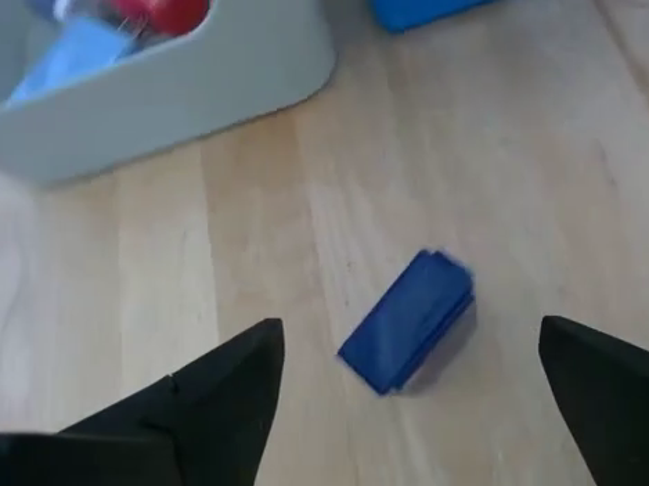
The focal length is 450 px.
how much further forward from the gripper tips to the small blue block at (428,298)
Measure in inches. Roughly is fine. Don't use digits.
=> One inch.
